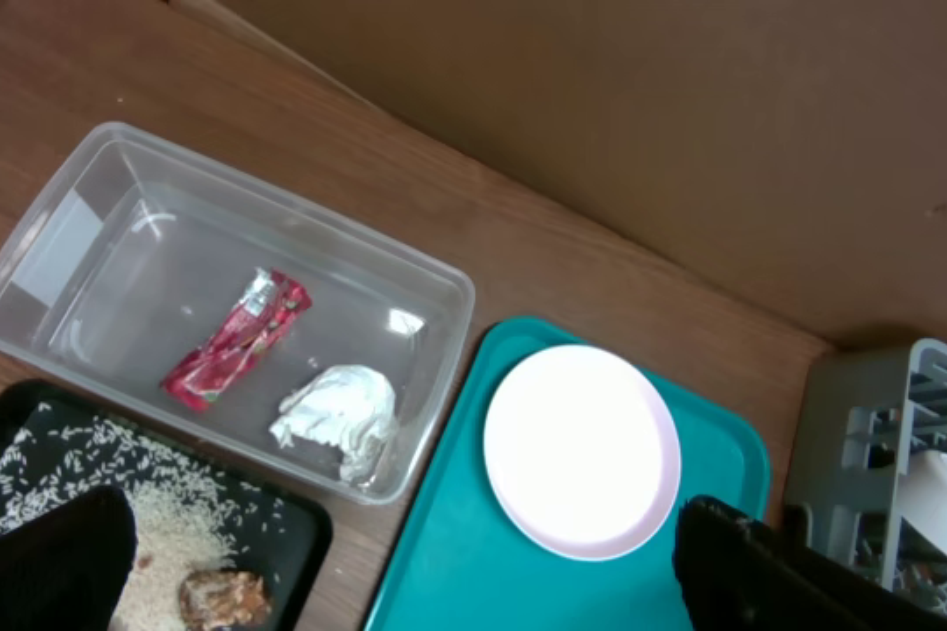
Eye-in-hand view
**What's the left-right and up-down distance between where the gripper is pointing and the black tray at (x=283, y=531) (cm)? Answer in a sentence.**
You point straight at the black tray after moving 10.1 centimeters left and 28.7 centimeters down.

**What is the separation between the fingertips and the red wrapper (cm)? Answer in a sentence.**
Distance from the claw tips to the red wrapper is estimated at 40.2 centimeters.

**What is the depth gap between the gripper fingertips and the black tray, along the approach direction only (cm)? Answer in a sentence.**
Depth-wise, along the approach, the black tray lies in front of the fingers by 26.6 centimeters.

